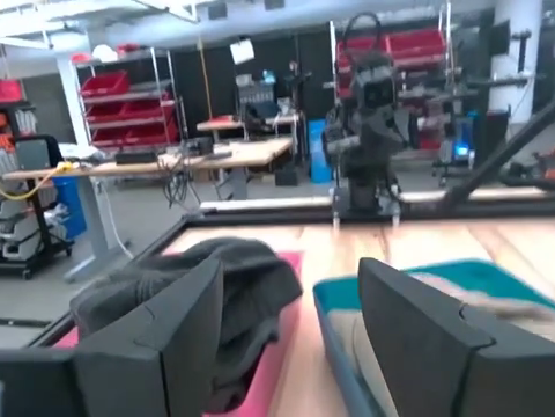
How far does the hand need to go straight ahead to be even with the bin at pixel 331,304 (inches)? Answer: 8.8 inches
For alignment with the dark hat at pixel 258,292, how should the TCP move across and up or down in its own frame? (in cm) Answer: Left 1.1 centimeters, down 10.7 centimeters
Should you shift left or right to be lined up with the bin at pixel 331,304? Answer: Right
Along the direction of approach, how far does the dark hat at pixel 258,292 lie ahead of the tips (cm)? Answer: 16.3 centimeters
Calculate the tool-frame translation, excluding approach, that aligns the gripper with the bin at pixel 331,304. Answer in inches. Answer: Right 2.4 inches, down 6.2 inches
